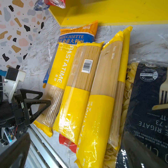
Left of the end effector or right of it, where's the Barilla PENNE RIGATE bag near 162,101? It's right for the Barilla PENNE RIGATE bag near 162,101.
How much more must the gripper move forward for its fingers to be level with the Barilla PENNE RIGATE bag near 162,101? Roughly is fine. That'd be 7 cm.
